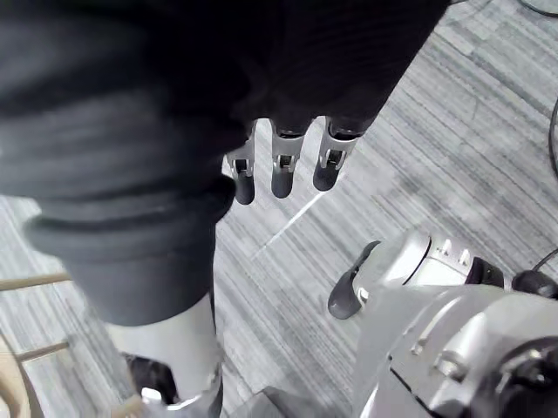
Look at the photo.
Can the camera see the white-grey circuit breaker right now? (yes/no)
No.
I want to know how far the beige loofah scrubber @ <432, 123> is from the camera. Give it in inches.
Not in view.
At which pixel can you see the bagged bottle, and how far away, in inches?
Bagged bottle not found.
The floor @ <418, 131> is how far from the camera (inches)?
22.2 inches.
Which is nearest the camera out of the point at <98, 123> and the point at <467, 222>?
The point at <98, 123>.
